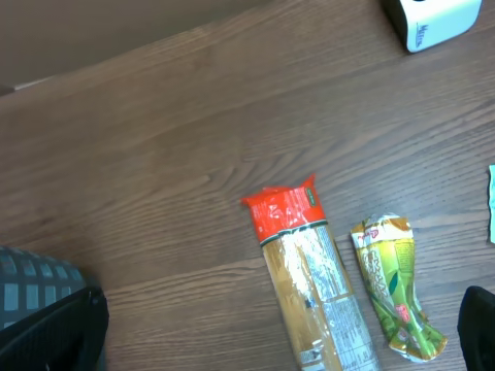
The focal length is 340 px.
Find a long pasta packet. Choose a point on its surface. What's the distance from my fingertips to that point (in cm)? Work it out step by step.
Where the fingertips would meet: pixel (274, 305), depth ≈ 9.5 cm
Long pasta packet: pixel (325, 324), depth ≈ 33.5 cm
Ahead = object depth − fingertip depth = 33.5 − 9.5 = 24.0 cm
Right of the fingertips ≈ 4.8 cm
Down from the fingertips ≈ 10.4 cm
Total distance = √(ahead² + right² + down²) = √(24.0² + 4.8² + 10.4²) = 26.6 cm
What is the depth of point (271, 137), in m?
0.451
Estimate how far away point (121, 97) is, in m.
0.533
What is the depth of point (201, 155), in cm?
46.8
